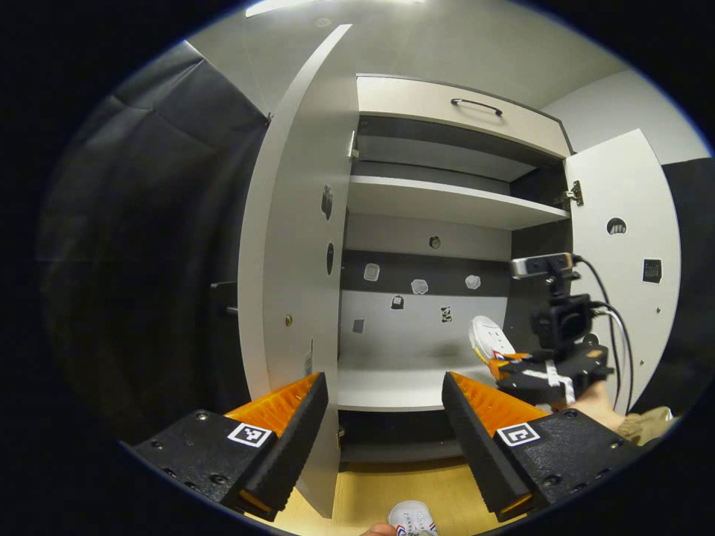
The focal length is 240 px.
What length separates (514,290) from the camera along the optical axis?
1.831 feet

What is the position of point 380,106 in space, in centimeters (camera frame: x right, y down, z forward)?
(3.2, -35.7, 36.0)

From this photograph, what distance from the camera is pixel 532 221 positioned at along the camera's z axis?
43.3 cm

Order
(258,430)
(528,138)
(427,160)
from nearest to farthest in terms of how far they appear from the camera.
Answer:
(258,430) < (528,138) < (427,160)

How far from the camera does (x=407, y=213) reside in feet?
1.769

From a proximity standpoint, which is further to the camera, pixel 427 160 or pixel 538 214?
pixel 427 160

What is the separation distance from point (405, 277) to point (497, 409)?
52.3 cm

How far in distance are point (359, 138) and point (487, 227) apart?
16.72 inches

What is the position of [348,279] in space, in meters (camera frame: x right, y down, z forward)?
(-0.023, 0.034, 0.613)

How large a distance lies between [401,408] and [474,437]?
36.6 cm

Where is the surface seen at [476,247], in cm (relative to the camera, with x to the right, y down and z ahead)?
(31.7, -6.4, 58.0)

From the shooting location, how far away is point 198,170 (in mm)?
569

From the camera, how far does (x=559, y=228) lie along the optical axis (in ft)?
1.237

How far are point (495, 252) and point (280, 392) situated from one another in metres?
0.641

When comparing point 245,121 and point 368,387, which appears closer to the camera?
point 368,387

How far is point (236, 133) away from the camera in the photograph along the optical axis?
2.242 ft

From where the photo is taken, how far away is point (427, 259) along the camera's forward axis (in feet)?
1.944

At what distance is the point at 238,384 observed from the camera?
702 millimetres

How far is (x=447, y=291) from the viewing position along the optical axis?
0.592 metres

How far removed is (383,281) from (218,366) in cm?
68.7

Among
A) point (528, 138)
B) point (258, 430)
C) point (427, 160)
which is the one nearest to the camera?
point (258, 430)

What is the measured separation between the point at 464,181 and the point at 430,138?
216 millimetres

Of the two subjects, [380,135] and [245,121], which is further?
[245,121]
